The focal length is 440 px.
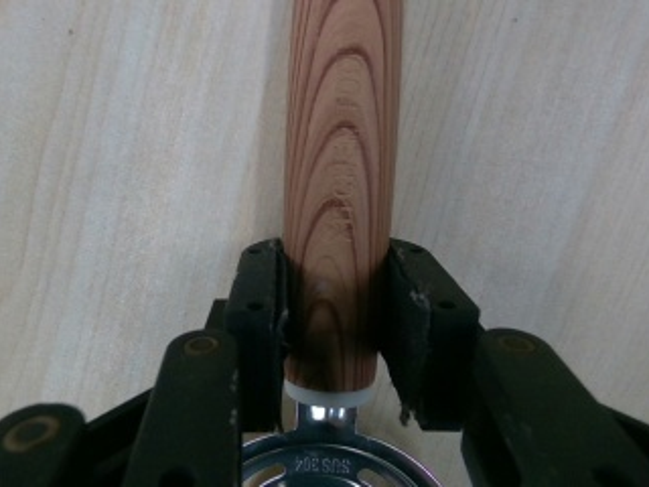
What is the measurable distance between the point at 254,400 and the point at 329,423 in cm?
2.0

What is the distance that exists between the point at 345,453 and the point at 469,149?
7.5cm

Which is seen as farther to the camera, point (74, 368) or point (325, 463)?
point (74, 368)

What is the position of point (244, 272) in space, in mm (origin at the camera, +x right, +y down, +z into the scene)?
(-15, 5, 79)

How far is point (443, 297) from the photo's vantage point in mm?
72

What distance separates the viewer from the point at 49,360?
0.111m

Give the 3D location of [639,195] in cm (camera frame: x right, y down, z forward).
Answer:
(7.9, -1.2, 11.5)

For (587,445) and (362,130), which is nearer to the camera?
(587,445)

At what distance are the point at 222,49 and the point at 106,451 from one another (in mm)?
85

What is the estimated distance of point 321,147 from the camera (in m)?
0.077

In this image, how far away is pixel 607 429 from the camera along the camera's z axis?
53 mm

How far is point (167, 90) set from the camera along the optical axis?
3.99 inches

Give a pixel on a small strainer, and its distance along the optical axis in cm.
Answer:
[329,467], 8.5 cm

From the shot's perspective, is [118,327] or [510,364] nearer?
[510,364]

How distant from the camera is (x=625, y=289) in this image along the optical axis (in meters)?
0.119

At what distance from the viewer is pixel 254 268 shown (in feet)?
0.261

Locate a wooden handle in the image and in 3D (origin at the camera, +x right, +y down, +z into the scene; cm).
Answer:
(341,173), at (0.3, -1.2, 7.8)

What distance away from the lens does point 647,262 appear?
4.66 inches

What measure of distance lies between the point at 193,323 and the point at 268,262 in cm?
4.3
